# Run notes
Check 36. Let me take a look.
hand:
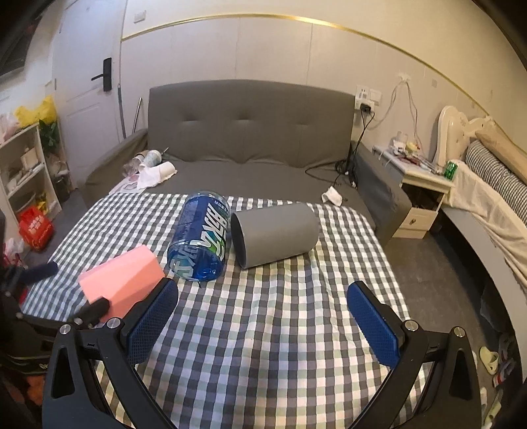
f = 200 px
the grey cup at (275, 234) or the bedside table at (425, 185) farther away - The bedside table.
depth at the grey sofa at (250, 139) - 101 centimeters.
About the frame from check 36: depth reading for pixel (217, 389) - 14 centimeters.
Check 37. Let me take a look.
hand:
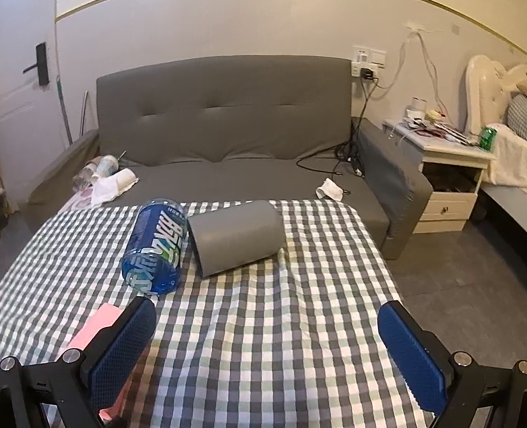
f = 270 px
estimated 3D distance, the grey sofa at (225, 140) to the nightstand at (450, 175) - 122 centimeters.
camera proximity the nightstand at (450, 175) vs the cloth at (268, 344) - The cloth.
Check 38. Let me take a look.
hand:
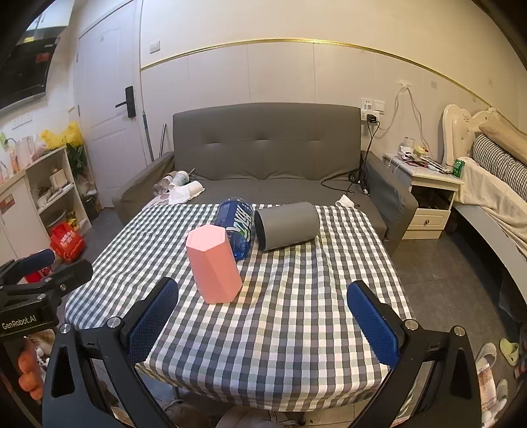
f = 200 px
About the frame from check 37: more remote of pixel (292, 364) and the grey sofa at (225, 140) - The grey sofa at (225, 140).
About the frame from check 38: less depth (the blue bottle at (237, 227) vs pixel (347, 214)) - The blue bottle at (237, 227).
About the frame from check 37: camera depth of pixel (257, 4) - 91 centimeters.
